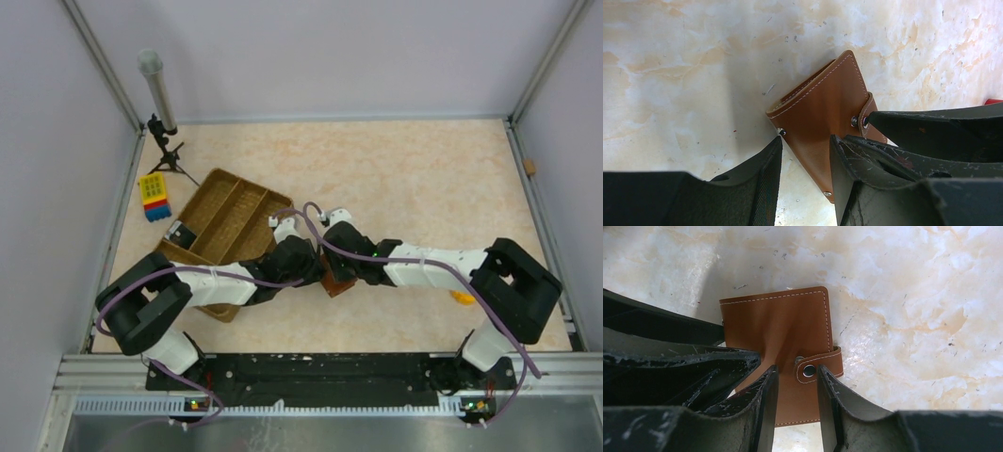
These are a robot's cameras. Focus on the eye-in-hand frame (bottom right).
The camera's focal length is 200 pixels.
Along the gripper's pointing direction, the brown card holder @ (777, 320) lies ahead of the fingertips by 0.02 m.
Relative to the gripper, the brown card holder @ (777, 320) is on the left.
